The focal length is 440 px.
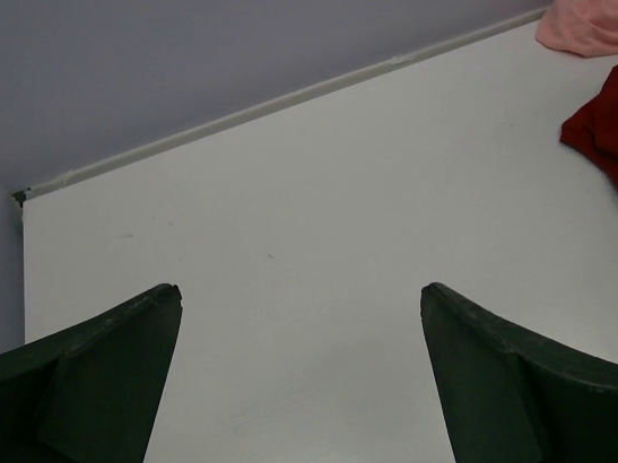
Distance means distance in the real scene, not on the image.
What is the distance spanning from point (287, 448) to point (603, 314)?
320 millimetres

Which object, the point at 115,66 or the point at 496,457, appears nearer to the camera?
the point at 496,457

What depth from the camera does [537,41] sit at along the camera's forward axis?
69.4cm

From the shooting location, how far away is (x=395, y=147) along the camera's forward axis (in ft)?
1.924

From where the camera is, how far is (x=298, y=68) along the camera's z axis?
2.201ft

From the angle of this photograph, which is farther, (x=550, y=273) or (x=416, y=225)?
(x=416, y=225)

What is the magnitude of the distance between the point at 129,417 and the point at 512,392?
0.294 feet

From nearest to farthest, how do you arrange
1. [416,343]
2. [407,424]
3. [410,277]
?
1. [407,424]
2. [416,343]
3. [410,277]

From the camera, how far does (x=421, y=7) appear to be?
0.672 metres

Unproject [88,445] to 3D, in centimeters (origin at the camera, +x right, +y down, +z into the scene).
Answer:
(-4.6, 4.5, 9.1)

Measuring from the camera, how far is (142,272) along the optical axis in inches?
20.15

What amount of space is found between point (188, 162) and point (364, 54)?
0.321 m

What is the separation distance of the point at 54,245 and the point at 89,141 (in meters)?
0.164

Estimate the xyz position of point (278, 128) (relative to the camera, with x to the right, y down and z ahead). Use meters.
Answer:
(-0.044, -0.149, 0.642)

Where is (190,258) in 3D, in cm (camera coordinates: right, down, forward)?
(-13.8, 3.1, 51.6)

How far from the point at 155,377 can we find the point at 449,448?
1.022ft

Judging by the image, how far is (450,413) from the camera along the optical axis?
0.115 metres

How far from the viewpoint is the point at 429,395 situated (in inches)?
15.23

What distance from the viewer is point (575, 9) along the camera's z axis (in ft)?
2.156

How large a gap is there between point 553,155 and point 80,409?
58.7 centimetres

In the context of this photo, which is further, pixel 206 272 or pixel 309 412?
pixel 206 272

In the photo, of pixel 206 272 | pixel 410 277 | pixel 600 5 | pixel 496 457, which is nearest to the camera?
pixel 496 457

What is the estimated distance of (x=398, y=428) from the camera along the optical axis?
0.373 metres
